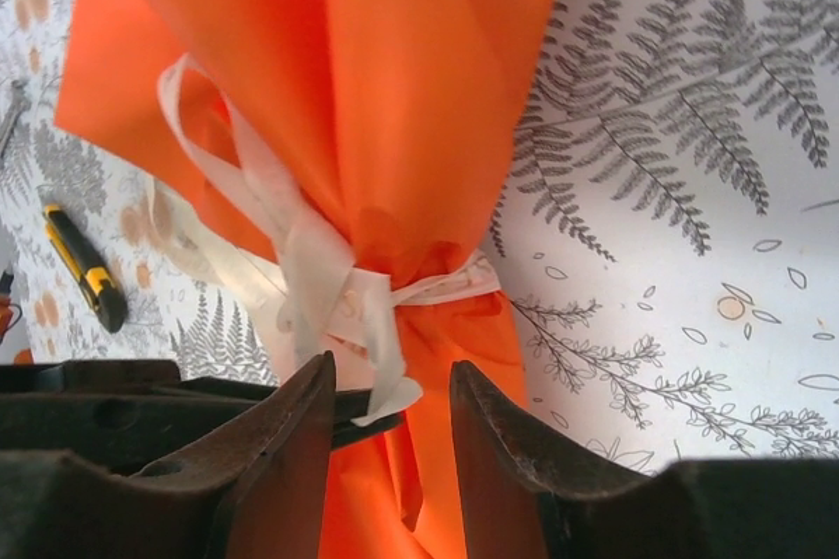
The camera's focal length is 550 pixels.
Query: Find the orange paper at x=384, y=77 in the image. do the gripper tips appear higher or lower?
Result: lower
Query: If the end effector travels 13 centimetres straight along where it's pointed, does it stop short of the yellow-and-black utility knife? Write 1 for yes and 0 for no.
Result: 1
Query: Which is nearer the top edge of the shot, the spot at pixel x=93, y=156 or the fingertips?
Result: the spot at pixel x=93, y=156
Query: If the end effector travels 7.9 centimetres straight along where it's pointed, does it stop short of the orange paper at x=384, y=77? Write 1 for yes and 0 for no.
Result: 0
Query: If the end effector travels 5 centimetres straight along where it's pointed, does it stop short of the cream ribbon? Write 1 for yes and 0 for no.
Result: 0
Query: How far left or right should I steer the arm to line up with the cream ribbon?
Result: left 2.7 centimetres
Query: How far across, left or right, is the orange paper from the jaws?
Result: left 0.2 centimetres
